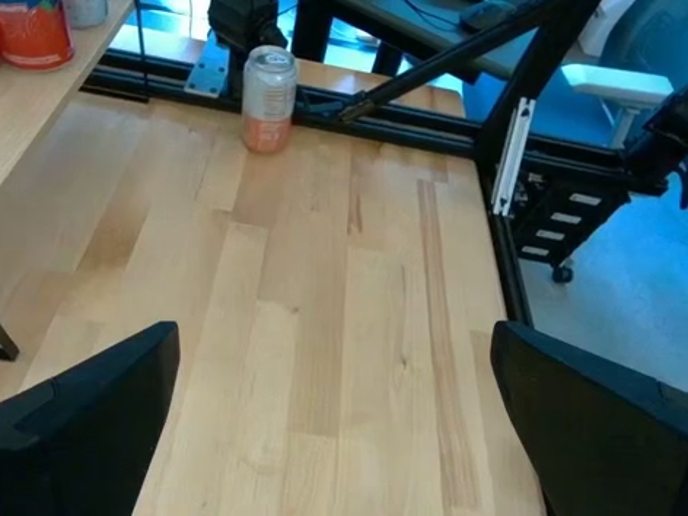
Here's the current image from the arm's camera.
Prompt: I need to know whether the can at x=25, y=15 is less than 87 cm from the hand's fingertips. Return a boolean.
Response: true

